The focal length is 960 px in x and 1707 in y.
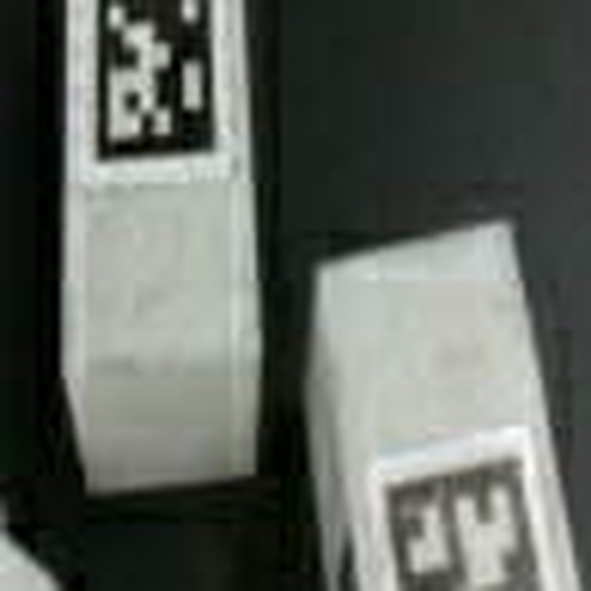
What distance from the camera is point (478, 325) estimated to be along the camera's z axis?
0.15 metres

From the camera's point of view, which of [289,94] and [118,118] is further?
[289,94]

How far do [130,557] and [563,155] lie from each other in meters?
0.09

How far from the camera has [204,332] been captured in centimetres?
14.6

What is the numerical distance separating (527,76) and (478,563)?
7.7 cm

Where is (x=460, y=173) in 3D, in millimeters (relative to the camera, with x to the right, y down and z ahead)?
(32, -13, 191)

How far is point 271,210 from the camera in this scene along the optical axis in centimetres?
18.6

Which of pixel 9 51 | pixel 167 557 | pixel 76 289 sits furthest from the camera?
pixel 9 51

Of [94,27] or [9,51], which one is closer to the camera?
[94,27]

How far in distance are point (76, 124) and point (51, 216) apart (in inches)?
1.21

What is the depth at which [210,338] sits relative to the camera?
14.6 centimetres

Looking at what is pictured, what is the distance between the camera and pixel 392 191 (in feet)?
0.62

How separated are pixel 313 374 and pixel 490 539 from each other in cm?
3.3

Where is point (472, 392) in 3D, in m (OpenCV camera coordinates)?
(0.026, 0.008, 0.146)

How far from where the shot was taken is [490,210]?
18.9 cm

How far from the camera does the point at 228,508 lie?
17.0 centimetres

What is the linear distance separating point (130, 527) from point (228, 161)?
0.04 metres

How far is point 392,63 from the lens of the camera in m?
0.20

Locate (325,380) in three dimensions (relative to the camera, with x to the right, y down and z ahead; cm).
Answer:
(0.5, 0.7, 15.0)

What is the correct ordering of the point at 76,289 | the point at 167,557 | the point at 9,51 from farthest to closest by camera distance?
the point at 9,51, the point at 167,557, the point at 76,289

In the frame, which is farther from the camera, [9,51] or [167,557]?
[9,51]

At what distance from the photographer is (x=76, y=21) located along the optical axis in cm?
16.0

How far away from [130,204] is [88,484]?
34mm
